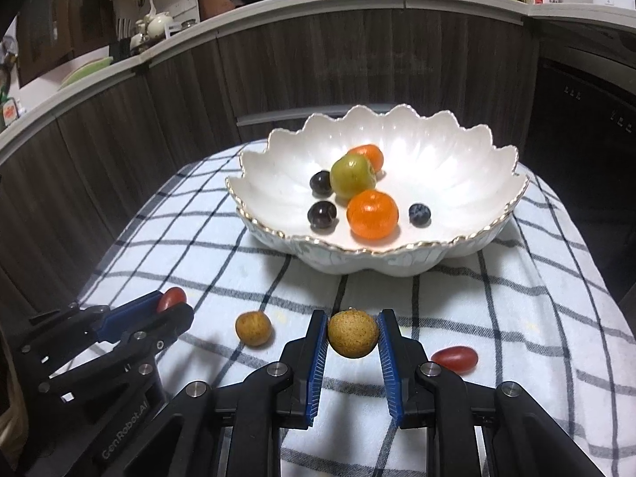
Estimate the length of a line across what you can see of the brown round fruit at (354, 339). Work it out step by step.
Physical span ~ 2.2 cm
Edges: (345, 310), (361, 358)
Span in the image = sqrt((361 - 345)**2 + (358 - 310)**2) = 51 px
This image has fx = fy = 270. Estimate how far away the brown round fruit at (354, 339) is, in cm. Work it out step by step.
Distance from the camera = focal length * physical span / span in the image = 270 * 2.2 / 51 = 11.6 cm
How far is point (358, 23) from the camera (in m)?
0.583
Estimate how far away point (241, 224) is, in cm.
28.6
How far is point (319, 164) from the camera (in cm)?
33.9
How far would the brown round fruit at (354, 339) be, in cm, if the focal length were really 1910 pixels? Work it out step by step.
Distance from the camera = focal length * physical span / span in the image = 1910 * 2.2 / 51 = 82.4 cm
